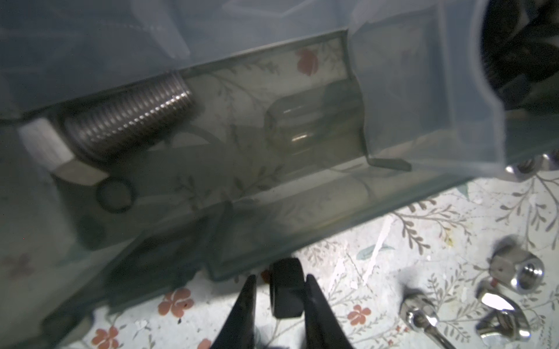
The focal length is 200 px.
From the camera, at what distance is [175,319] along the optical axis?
3.98 inches

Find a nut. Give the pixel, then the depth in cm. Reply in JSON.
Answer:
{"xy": [285, 290], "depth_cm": 8.6}

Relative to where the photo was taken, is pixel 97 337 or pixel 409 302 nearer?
pixel 97 337

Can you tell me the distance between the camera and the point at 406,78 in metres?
0.07

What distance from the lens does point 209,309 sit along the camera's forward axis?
10.3 centimetres

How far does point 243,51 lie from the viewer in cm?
8.7

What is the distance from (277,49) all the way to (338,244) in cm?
9.9

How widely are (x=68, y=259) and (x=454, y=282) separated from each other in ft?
0.71

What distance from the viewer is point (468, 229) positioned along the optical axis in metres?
0.12

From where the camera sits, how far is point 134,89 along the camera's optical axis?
0.231ft

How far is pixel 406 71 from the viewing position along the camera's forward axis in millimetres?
66

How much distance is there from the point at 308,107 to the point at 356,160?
0.04 meters

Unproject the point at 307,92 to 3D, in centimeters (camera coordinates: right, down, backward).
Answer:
(1.3, -3.7, -9.5)

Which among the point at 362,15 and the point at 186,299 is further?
the point at 186,299

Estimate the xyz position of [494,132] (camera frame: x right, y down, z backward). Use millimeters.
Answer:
(52, -10, -48)

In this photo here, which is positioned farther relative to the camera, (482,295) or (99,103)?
(482,295)

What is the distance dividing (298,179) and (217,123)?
0.05 metres

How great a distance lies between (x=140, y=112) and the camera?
70mm
